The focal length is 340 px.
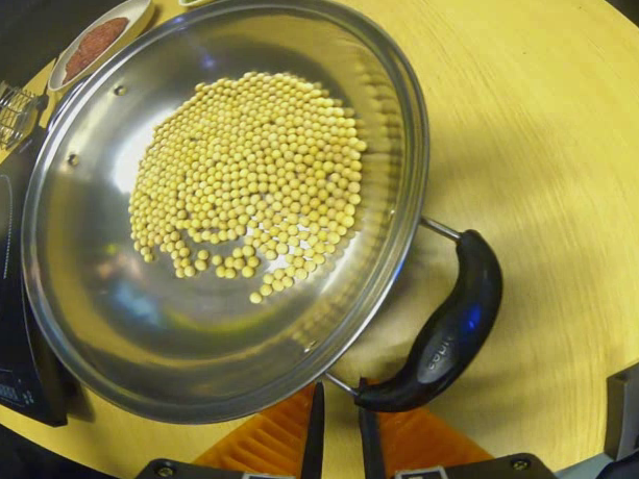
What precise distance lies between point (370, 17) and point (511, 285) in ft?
0.904

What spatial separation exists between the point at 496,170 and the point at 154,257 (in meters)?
0.226

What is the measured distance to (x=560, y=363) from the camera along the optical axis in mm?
148

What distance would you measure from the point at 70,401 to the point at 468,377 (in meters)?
0.359

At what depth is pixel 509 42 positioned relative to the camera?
0.197 metres

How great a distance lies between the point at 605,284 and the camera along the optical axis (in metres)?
0.149

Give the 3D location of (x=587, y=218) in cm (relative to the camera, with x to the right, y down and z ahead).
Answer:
(16.8, -1.6, 16.0)

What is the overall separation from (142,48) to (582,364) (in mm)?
390

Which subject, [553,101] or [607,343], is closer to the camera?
[607,343]

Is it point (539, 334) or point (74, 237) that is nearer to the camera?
point (539, 334)

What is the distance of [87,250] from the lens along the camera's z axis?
0.202 m

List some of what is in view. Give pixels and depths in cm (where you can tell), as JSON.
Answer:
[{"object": "steel pot", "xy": [183, 321]}, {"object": "wooden table", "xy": [600, 123], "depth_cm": 16.6}]

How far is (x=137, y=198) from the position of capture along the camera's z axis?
0.211 meters

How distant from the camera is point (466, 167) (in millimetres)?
189

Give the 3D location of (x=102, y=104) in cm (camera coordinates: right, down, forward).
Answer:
(-17.0, -12.0, 20.0)

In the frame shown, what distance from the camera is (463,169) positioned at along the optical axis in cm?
18.9

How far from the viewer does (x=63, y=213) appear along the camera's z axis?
0.200 meters

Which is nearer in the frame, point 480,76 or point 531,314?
point 531,314
